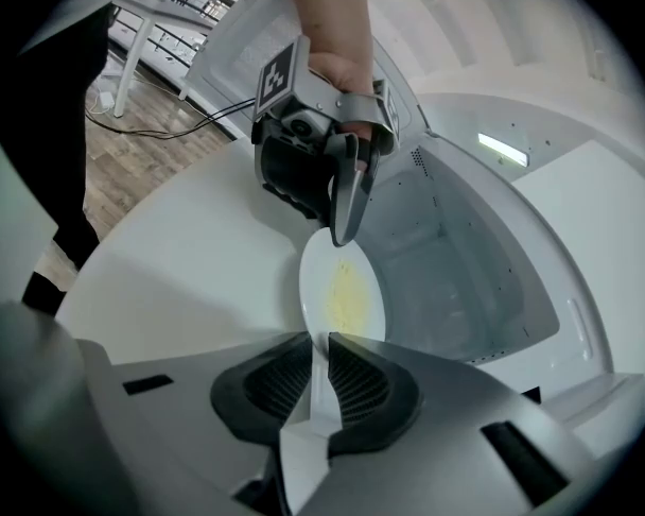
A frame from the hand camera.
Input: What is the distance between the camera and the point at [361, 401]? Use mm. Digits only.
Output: 68
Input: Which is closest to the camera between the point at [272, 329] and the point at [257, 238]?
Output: point at [272, 329]
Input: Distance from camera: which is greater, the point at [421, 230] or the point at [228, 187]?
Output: point at [421, 230]
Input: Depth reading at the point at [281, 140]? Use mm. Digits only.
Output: 126
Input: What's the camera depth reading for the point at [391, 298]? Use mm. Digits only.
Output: 377
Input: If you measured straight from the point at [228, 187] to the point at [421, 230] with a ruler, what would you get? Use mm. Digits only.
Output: 413
